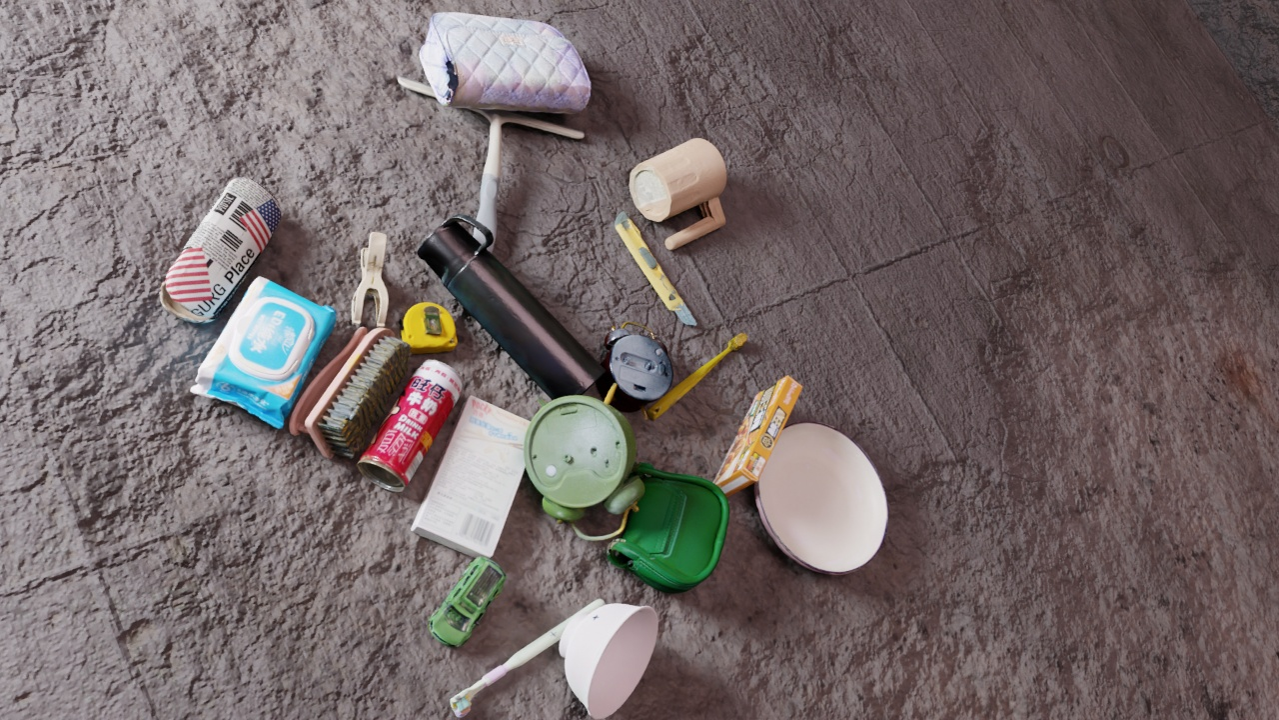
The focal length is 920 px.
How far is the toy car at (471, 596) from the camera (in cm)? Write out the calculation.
Endpoints: (497, 563), (439, 641)
True span: about 9.5 cm
Span in the image = sqrt((497 - 439)^2 + (641 - 563)^2) = 97 px
Depth = focal length * true span / span in the image = 920 * 9.5 / 97 = 90.1 cm
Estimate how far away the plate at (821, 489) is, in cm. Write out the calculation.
Endpoints: (818, 423), (818, 572)
True span: about 18.4 cm
Span in the image = 572 - 423 = 149 px
Depth = focal length * true span / span in the image = 920 * 18.4 / 149 = 113.6 cm
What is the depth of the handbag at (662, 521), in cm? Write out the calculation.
Endpoints: (692, 475), (654, 588)
True span: about 13.1 cm
Span in the image = sqrt((692 - 654)^2 + (588 - 475)^2) = 119 px
Depth = focal length * true span / span in the image = 920 * 13.1 / 119 = 101.3 cm
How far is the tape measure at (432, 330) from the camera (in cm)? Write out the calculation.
Endpoints: (400, 332), (456, 332)
True span: about 6.1 cm
Span in the image = 456 - 400 = 56 px
Depth = focal length * true span / span in the image = 920 * 6.1 / 56 = 100.2 cm
